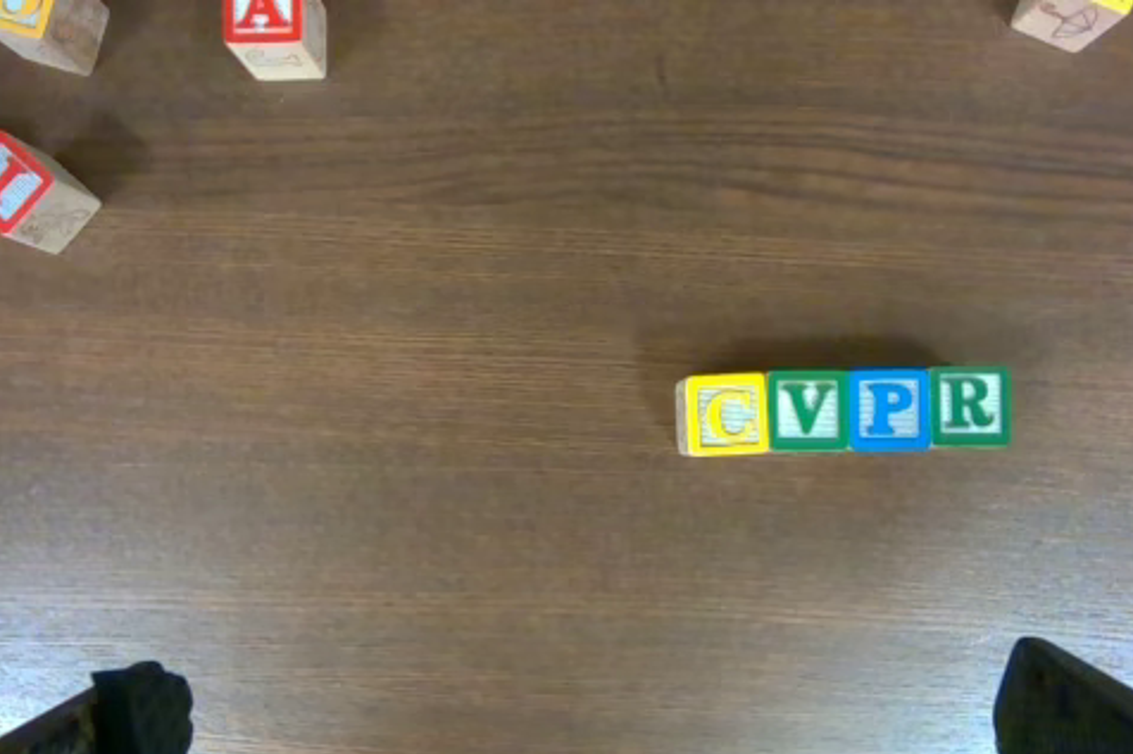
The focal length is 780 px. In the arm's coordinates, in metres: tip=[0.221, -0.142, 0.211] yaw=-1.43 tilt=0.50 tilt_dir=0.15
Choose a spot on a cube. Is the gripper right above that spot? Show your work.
Cube: pixel (15, 186)
Spot straight below the gripper: (567, 534)
Error right in the image ≈ -0.211 m
Error up in the image ≈ 0.131 m
Image right, in the arm's axes = (cos(yaw), sin(yaw)) = (cos(-1.43), sin(-1.43)) = (0.140, -0.990)
Image up, in the arm's axes = (-sin(yaw), cos(yaw)) = (0.990, 0.140)
Move = error right × image right + error up × image up = -0.211 × (0.140, -0.990) + 0.131 × (0.990, 0.140) = (0.100, 0.227) m
Goal = tip + move = (0.221, -0.142) + (0.100, 0.227) = (0.321, 0.085) m
Length of the move = √(0.100² + 0.227²) = 0.248 m
Lined up (within 0.02 m)? 0.248 ≥ 0.02, so no
